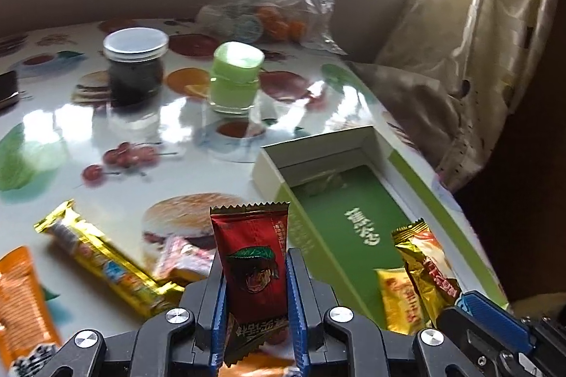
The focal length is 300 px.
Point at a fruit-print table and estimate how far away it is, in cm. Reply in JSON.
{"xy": [37, 147], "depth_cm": 23.3}
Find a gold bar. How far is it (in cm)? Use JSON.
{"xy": [106, 262], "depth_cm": 16.8}
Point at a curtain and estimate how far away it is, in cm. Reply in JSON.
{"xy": [478, 24], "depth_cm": 44.1}
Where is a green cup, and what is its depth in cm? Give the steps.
Pixel: (235, 78)
Opposite edges: (210, 75), (259, 83)
Size in pixels = √((259 − 210)² + (83 − 75)²) = 50 px
True size ≈ 5.1 cm
Distance from the camera = focal length × true size / size in pixels = 300 × 5.1 / 50 = 30.6 cm
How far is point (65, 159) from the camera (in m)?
0.234
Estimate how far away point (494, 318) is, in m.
0.119
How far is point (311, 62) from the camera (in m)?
0.447
